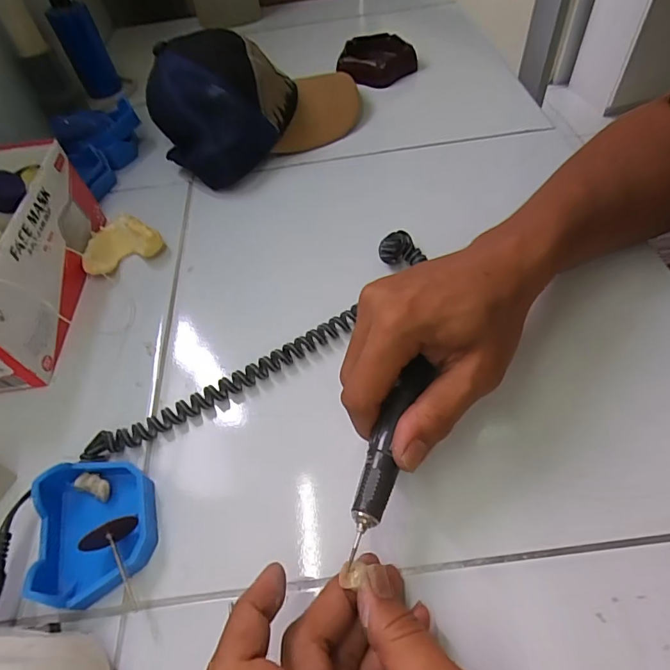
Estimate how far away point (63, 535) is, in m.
0.25
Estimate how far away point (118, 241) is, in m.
0.39
